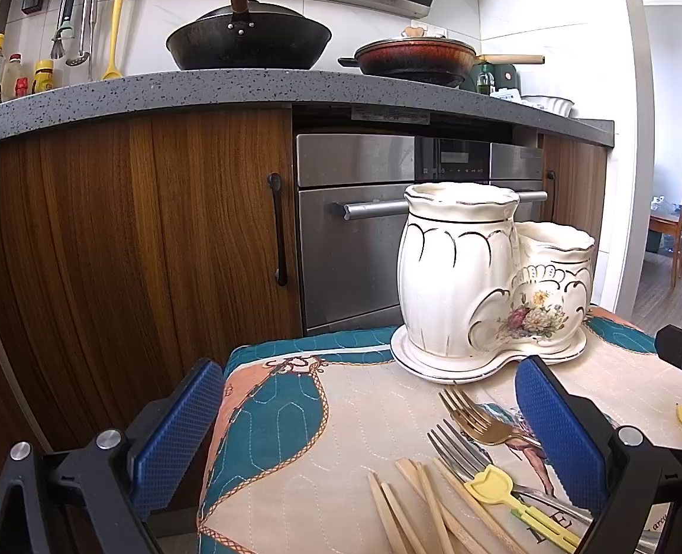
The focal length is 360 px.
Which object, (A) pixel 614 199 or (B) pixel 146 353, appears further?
(A) pixel 614 199

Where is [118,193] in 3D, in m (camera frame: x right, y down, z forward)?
(-0.270, -0.096, 0.372)

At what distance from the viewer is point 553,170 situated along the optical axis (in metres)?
0.75

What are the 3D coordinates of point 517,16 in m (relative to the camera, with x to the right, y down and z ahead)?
(0.663, -1.000, 1.013)

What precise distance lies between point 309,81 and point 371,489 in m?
0.44

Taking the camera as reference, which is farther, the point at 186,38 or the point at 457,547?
the point at 186,38

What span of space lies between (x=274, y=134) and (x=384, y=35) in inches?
35.05

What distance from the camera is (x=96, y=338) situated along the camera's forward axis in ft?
1.32

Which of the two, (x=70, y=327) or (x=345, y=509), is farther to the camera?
(x=70, y=327)

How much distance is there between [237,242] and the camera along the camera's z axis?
1.519 feet

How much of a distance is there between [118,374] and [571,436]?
523mm

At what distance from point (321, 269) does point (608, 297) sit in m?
1.04

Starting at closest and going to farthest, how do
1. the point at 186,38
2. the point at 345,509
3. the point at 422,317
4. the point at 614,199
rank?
the point at 345,509
the point at 422,317
the point at 186,38
the point at 614,199

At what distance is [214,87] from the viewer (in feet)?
1.19

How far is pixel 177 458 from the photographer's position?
0.262ft

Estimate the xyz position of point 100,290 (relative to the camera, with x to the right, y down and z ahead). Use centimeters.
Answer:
(-30.8, 2.0, 39.1)

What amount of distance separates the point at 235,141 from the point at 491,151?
1.574ft

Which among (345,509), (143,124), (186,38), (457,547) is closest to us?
(457,547)

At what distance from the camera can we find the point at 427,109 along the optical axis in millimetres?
510

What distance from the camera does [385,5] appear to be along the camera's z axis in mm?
943

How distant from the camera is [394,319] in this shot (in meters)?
0.63

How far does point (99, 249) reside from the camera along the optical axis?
37.9cm

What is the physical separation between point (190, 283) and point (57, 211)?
204 mm
